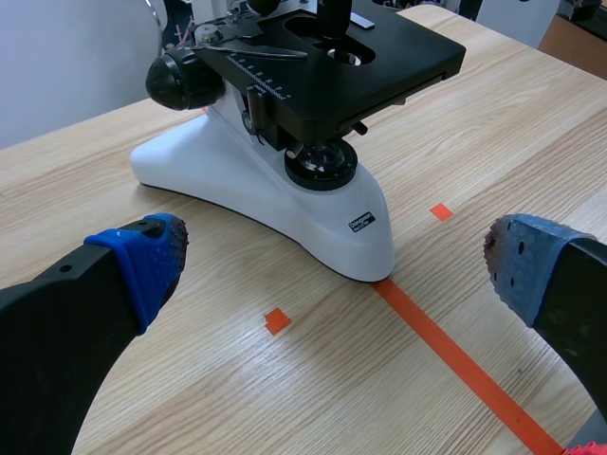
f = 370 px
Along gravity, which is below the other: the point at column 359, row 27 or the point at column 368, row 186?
the point at column 368, row 186

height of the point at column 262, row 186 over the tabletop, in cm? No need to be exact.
6 cm

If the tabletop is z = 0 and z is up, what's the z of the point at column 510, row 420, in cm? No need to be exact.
0 cm

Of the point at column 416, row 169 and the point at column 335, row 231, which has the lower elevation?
the point at column 416, row 169

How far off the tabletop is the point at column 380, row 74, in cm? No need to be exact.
18 cm

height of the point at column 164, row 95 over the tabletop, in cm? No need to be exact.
12 cm

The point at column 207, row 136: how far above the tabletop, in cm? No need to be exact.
6 cm

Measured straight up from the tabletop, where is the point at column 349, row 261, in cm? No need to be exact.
3 cm

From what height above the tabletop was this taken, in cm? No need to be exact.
30 cm

